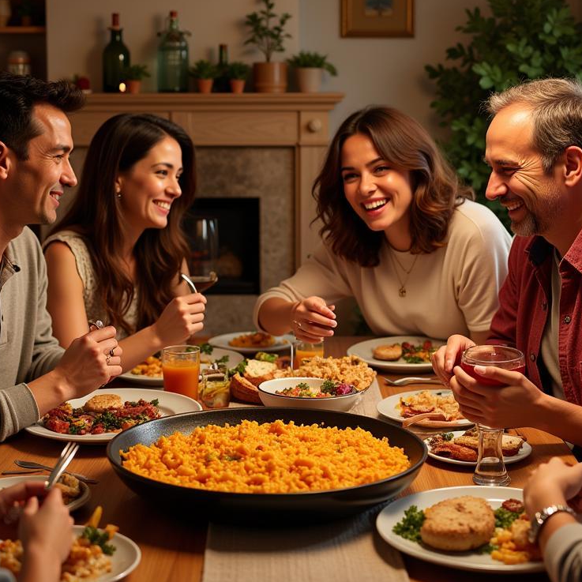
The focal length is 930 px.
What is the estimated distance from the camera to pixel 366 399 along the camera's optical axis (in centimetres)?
218

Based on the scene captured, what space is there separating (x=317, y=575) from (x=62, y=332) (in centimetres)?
150

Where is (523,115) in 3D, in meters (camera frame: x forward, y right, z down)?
(2.23, 0.56, -0.42)

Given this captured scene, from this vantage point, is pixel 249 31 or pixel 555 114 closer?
pixel 555 114

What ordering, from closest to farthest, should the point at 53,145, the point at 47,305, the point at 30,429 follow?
the point at 30,429, the point at 53,145, the point at 47,305

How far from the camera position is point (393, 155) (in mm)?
2884

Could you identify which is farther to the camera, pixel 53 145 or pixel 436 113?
pixel 436 113

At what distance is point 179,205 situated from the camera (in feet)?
10.3

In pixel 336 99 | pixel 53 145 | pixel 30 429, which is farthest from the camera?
pixel 336 99

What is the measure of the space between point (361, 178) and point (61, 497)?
1804 millimetres

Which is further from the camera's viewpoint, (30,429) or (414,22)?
(414,22)

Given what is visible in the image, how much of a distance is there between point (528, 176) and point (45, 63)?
4325 mm

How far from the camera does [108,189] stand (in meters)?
2.88

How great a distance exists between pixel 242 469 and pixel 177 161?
1.67 meters

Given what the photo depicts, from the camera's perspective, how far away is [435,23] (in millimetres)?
5593

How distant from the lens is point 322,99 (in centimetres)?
526

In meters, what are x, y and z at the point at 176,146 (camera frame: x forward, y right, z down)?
(3.00, -0.37, -0.47)

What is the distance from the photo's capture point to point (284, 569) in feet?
4.23

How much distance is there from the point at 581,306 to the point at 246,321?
142 inches

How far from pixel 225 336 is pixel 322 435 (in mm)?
1189

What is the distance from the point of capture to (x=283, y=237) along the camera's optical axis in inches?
217

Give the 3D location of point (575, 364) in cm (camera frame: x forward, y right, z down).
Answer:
(209, 63, 16)

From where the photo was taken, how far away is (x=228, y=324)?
5551 mm
